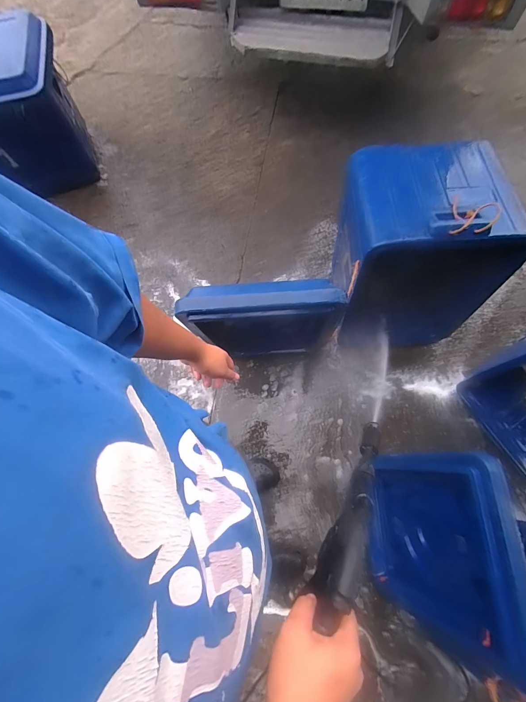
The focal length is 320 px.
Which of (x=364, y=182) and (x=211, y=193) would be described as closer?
(x=364, y=182)

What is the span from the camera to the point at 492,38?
1.92 metres

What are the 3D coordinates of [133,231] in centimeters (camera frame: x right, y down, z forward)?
(-69.9, -64.4, 182.8)

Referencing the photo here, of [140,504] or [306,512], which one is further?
[306,512]

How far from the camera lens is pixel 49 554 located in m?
0.13

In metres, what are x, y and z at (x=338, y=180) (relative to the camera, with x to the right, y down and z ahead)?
(0.397, -0.871, 1.677)

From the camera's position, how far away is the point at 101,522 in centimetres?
15.9

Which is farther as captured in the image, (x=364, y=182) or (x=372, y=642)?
(x=372, y=642)

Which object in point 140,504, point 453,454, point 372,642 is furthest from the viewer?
point 372,642

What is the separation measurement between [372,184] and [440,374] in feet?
2.90

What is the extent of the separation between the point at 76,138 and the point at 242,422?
5.248ft

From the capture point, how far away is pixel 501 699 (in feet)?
2.08

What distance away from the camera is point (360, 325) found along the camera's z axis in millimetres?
1364

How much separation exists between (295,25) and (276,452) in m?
1.92

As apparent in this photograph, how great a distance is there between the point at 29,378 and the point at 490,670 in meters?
1.09

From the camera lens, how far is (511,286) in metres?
1.50

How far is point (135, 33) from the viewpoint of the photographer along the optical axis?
1657 mm

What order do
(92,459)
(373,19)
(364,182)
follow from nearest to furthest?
(92,459)
(364,182)
(373,19)

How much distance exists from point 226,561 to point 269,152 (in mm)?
1897

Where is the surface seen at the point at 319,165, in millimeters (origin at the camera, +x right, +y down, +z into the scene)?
(317, -991, 1771)

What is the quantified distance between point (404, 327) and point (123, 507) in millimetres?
1337

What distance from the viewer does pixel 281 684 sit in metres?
0.27

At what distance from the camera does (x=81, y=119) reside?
1.63m
